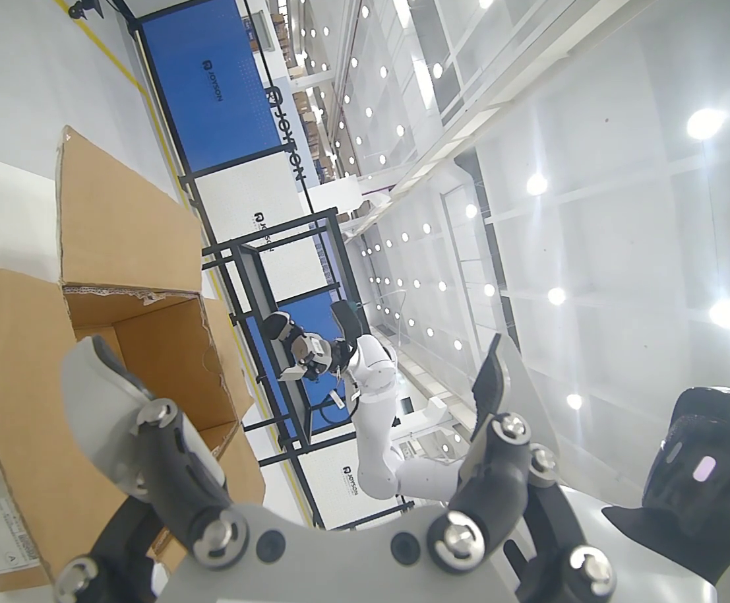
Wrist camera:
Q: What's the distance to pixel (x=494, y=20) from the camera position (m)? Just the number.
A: 4.16
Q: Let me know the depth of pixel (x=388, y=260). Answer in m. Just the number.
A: 7.25
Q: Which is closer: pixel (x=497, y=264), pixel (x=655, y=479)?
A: pixel (x=655, y=479)
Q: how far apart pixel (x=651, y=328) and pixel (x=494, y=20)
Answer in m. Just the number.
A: 4.43
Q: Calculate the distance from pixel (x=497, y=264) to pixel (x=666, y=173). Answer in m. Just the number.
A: 2.44
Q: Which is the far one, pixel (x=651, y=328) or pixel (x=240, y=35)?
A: pixel (x=651, y=328)
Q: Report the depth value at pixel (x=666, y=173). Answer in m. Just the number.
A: 3.84
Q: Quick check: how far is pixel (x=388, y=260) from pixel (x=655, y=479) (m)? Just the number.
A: 6.89
